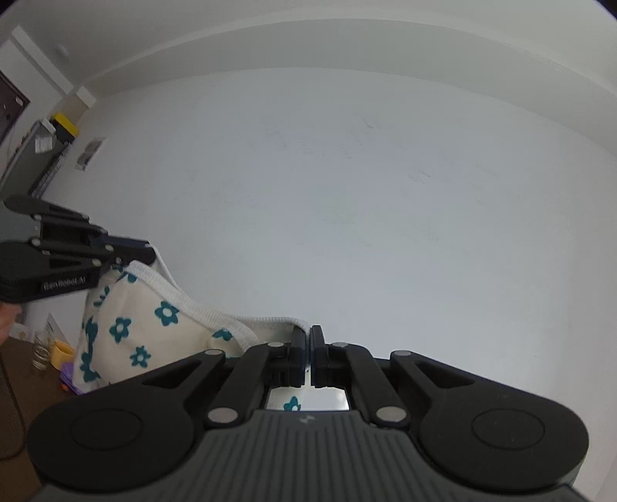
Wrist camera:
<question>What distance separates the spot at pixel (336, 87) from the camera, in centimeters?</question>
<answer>The camera is 124.5 cm from the spot at pixel (336, 87).</answer>
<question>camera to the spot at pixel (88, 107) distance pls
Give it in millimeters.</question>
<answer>Close to 2447 mm.</answer>
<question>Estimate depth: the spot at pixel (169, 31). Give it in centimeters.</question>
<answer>141.4 cm from the camera.</answer>
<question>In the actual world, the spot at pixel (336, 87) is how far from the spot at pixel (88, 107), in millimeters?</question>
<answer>They're about 3347 mm apart.</answer>
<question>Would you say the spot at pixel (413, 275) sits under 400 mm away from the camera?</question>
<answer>no</answer>
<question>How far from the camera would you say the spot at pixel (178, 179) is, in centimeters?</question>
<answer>About 129.0 cm from the camera.</answer>
